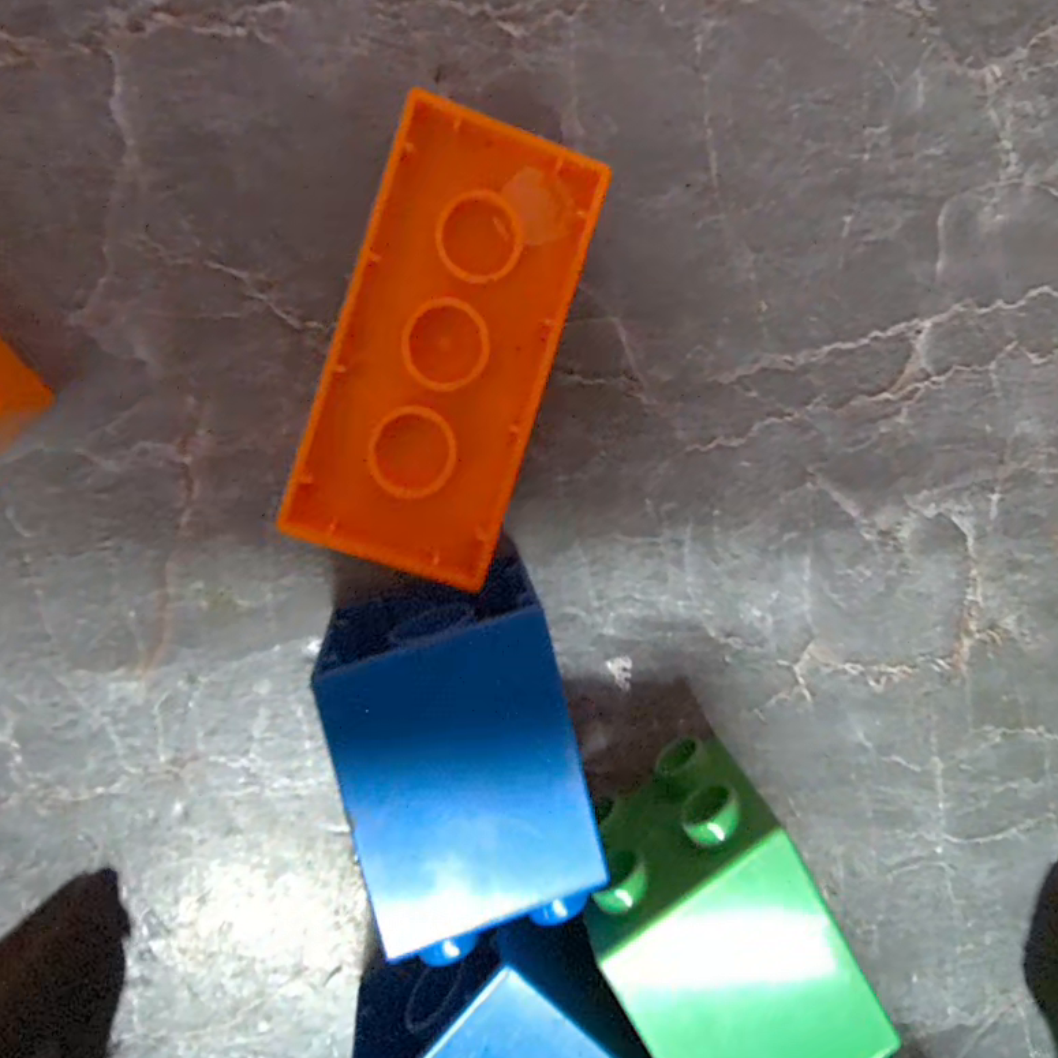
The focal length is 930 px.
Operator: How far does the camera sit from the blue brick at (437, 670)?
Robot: 0.123 m
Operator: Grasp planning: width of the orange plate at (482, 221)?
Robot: 0.032 m
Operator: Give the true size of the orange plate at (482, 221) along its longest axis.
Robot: 0.064 m
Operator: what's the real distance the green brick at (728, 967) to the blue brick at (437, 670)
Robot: 0.059 m
